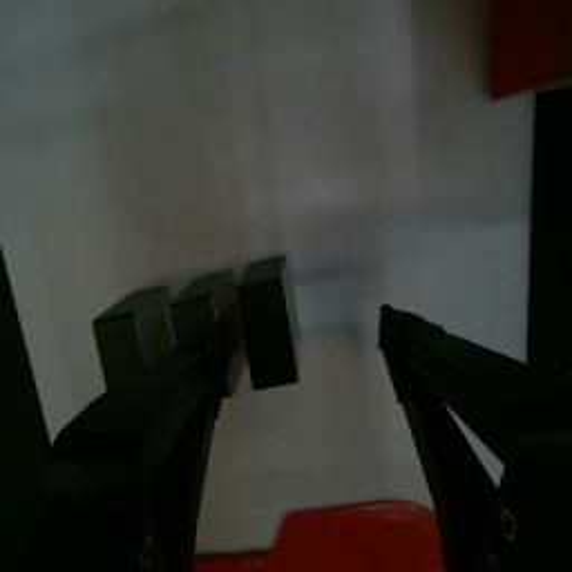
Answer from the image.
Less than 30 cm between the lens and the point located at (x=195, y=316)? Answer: Yes.
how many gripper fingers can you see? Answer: there are two gripper fingers in view.
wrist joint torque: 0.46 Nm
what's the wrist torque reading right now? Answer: 0.46 Nm
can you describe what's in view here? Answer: it's a dim view looking down past two black gripper fingers at a pale surface. a few dark blocks stand in a row near the left finger. there's something red at the bottom edge and another red thing in the top right corner.
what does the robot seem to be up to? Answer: it looks like it's reaching down with its gripper open to pick up or arrange some small blocks.
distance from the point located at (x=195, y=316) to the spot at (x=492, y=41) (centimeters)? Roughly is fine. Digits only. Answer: 16
